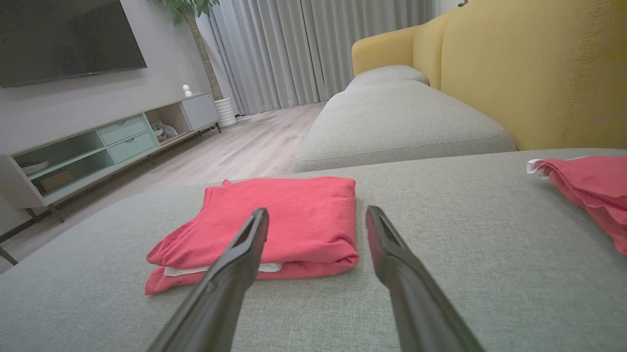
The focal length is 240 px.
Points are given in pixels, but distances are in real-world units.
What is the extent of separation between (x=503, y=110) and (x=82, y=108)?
8.897ft

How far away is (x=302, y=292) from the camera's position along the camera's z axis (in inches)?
8.08

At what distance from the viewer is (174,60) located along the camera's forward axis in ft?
9.113

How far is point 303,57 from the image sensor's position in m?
3.399

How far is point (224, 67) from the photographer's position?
369.2 cm

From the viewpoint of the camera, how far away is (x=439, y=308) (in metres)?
0.061

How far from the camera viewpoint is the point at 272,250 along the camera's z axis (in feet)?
0.702

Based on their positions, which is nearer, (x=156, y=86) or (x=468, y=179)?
(x=468, y=179)

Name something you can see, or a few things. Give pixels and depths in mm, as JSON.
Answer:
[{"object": "TV cabinet", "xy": [98, 142], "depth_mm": 1753}]

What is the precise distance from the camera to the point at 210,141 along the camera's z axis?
2.753m

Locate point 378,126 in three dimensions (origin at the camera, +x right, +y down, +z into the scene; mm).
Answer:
(176, -186, 650)

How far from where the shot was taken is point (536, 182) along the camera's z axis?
27.3 cm

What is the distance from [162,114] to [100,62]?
688 mm

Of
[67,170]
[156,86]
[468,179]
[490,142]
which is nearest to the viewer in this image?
[468,179]

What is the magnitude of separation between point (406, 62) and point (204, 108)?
2.251m

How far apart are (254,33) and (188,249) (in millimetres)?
3993

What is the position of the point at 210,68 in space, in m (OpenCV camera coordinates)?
(-1.340, -1.661, 3.103)

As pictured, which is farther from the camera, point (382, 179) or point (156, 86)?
point (156, 86)
